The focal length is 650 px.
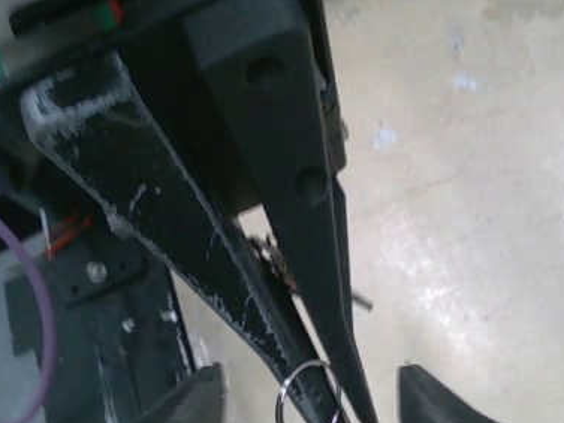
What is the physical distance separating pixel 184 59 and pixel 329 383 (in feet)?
0.295

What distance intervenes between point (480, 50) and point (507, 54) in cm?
2.0

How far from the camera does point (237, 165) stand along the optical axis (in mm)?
152

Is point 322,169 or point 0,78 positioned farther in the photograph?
point 322,169

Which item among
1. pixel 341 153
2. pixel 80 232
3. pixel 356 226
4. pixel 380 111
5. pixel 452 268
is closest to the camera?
pixel 341 153

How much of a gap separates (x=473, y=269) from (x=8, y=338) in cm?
34.0

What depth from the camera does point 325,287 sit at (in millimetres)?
158

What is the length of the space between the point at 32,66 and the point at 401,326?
1.042ft

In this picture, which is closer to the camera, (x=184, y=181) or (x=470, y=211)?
(x=184, y=181)

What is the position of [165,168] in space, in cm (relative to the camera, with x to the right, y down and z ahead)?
(-2.3, -0.9, 13.4)

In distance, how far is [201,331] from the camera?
44.6cm

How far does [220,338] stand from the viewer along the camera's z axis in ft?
1.441

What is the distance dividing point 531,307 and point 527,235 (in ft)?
0.153

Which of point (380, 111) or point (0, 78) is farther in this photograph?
point (380, 111)

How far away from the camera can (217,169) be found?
0.152 meters

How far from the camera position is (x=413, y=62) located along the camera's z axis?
48.1 cm

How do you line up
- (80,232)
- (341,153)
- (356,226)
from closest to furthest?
(341,153) → (356,226) → (80,232)

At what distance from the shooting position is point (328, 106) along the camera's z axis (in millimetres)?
172

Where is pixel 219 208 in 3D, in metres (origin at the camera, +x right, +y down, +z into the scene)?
(-0.014, -0.001, 0.151)

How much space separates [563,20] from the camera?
0.453 metres

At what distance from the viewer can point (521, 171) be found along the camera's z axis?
416mm

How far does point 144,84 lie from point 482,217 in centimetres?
32.2

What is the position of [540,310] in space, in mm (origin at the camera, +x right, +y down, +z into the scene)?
(154, 59, 375)
